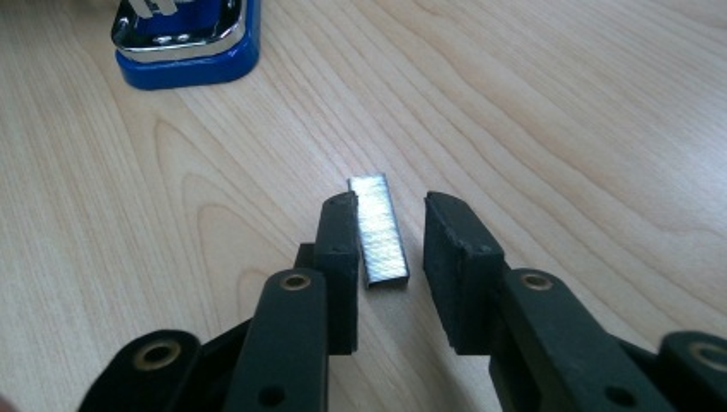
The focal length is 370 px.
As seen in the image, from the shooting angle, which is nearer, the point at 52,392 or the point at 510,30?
the point at 52,392

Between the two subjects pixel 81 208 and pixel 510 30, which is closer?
pixel 81 208

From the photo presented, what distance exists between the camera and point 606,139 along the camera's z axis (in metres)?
0.138

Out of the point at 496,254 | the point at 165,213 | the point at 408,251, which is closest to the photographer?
the point at 496,254

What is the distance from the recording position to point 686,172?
130mm

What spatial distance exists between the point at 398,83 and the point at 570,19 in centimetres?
8.8

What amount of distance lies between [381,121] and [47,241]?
0.407 ft

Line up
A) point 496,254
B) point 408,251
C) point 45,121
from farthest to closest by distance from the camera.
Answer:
point 45,121 → point 408,251 → point 496,254

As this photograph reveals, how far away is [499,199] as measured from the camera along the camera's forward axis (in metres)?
0.127

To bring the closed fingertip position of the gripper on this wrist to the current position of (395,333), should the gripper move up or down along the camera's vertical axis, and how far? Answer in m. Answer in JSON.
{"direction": "down", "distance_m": 0.031}

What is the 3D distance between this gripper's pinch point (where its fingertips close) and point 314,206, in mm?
30

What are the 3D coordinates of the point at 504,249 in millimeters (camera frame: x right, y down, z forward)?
(45, 14, 119)

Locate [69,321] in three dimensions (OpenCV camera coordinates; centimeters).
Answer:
(-8.9, 3.5, 11.3)

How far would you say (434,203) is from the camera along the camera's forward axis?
0.091 metres

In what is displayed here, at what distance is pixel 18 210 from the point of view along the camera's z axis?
131mm

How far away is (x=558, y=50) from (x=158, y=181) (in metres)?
0.171

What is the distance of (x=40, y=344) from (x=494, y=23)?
0.682 feet

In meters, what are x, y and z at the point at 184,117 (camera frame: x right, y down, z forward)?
(-0.071, -0.035, 0.149)

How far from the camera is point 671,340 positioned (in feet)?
0.183

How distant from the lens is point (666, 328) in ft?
0.349

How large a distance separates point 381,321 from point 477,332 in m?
0.039

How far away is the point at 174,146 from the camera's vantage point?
142mm

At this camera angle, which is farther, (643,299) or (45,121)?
(45,121)

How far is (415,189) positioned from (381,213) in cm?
3.3

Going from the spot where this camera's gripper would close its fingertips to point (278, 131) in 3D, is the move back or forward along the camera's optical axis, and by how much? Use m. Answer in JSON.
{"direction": "forward", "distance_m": 0.032}

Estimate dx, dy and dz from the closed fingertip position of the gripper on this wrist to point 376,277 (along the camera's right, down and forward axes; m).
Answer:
(-0.005, 0.014, -0.005)

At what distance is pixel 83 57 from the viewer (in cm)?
16.7
